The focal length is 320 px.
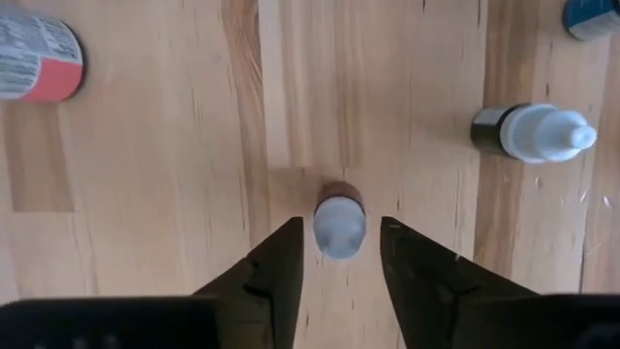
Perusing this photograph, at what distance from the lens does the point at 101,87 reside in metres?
0.133

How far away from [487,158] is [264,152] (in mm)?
92

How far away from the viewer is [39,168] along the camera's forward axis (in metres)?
0.142

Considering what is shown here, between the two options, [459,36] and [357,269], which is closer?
[459,36]

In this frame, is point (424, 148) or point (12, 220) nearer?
point (424, 148)

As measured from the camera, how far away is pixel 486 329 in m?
0.050

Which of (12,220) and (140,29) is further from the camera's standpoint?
(12,220)

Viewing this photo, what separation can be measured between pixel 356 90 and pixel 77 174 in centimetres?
13.1

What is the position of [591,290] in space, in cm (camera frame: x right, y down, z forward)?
(11.8, 5.0, 13.3)

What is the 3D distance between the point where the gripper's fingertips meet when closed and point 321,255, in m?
0.040

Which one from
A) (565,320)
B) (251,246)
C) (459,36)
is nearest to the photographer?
(565,320)

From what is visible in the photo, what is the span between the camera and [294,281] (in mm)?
82

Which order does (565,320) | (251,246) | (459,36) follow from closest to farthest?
1. (565,320)
2. (459,36)
3. (251,246)

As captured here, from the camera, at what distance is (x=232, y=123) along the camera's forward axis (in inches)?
5.18

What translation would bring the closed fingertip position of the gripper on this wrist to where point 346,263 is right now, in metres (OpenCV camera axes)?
(0.003, 0.021, 0.032)

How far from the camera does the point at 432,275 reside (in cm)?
6.7

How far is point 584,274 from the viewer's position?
0.432 ft

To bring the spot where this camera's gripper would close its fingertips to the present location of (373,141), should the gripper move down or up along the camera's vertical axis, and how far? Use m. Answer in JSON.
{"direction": "up", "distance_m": 0.032}

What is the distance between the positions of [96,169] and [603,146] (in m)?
0.213

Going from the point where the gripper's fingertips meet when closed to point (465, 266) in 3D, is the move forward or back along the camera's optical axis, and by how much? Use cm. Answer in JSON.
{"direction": "back", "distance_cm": 4.0}

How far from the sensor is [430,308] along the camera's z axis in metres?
0.068

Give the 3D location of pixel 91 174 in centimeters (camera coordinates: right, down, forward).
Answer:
(-10.2, 0.0, 14.1)

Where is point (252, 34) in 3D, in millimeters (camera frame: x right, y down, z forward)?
(-25, -56, 124)

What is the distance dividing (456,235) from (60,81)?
17.2 cm

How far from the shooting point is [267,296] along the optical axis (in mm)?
58

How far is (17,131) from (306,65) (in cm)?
13.4
